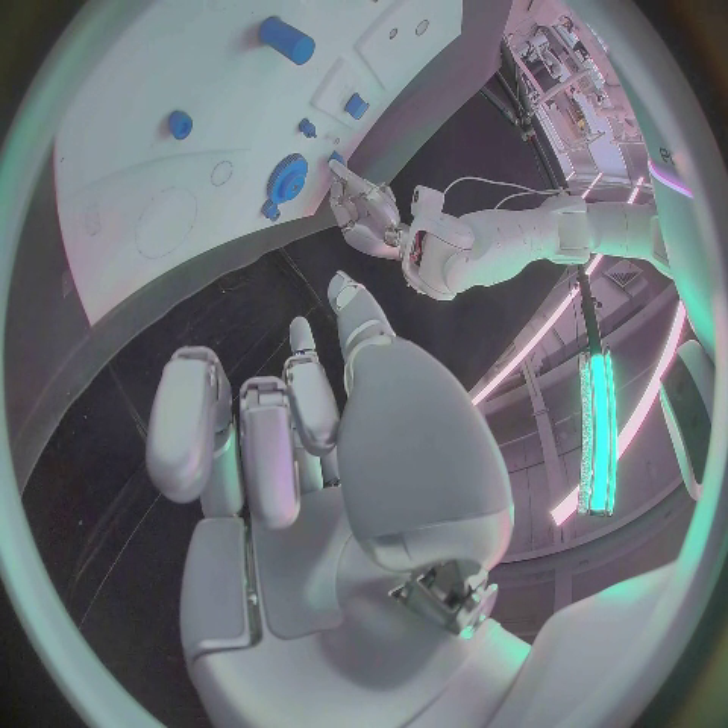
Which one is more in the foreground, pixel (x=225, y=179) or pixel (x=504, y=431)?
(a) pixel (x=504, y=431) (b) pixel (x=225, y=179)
b

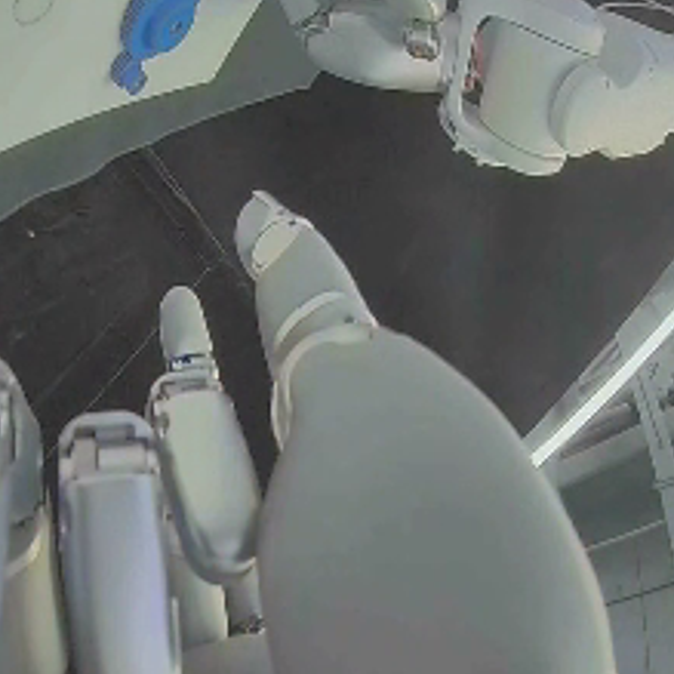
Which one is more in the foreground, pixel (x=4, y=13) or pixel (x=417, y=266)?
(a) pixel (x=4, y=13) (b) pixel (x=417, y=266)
a

